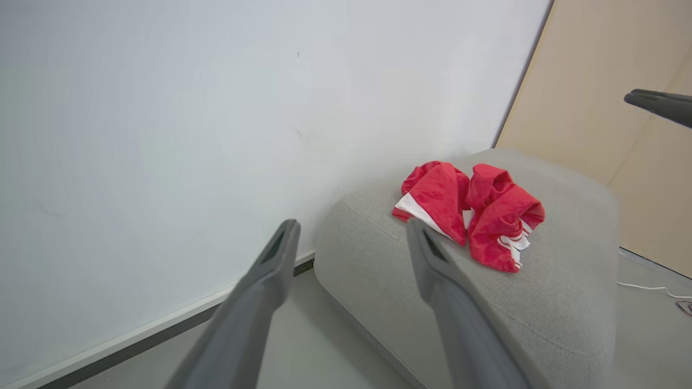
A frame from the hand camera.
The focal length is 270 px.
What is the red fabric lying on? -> A grey upholstered seat
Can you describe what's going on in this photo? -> A gripper with two dark fingers is open in front of a rounded grey upholstered seat, on which a crumpled red and white cloth item is lying. A plain white wall runs along the left, and light wood-coloured panels stand at the right. A thin white cord lies on the grey floor near the right edge.
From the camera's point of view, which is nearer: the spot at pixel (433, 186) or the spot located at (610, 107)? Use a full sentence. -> Between the spot located at (610, 107) and the spot at pixel (433, 186), the nearer to the camera turns out to be the spot at pixel (433, 186).
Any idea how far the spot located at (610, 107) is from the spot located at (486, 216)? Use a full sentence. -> As the crow flies, the spot located at (610, 107) to the spot located at (486, 216) is 1.304 metres.
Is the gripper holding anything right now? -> No, nothing
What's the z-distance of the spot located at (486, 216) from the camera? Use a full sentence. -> The distance between the lens and the spot located at (486, 216) is 0.434 metres.
